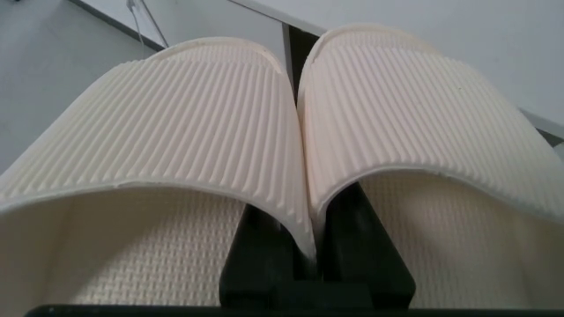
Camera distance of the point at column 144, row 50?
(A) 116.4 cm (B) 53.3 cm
(A)
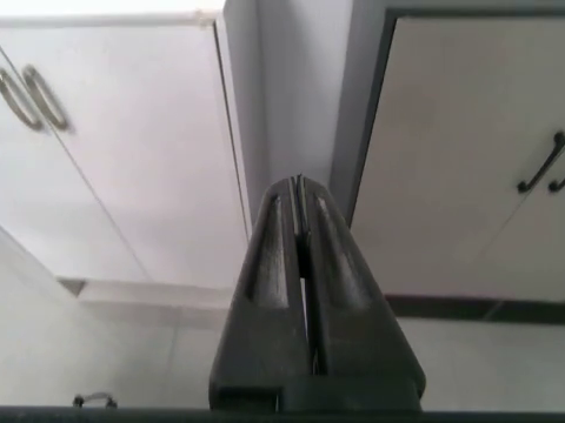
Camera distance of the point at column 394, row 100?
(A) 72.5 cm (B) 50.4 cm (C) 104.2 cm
(B)
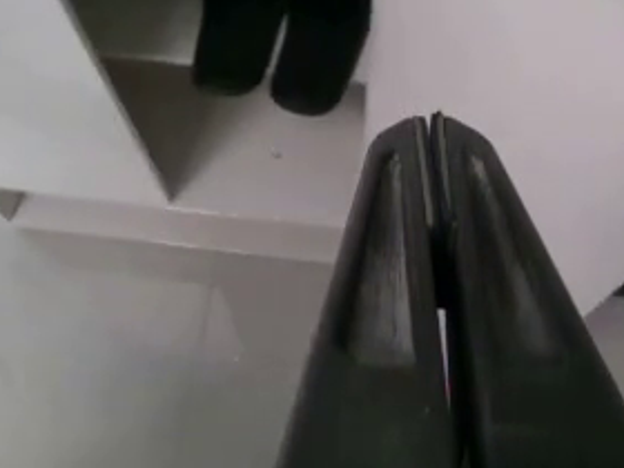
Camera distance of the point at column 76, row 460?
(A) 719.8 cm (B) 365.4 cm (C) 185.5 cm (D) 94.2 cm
(D)
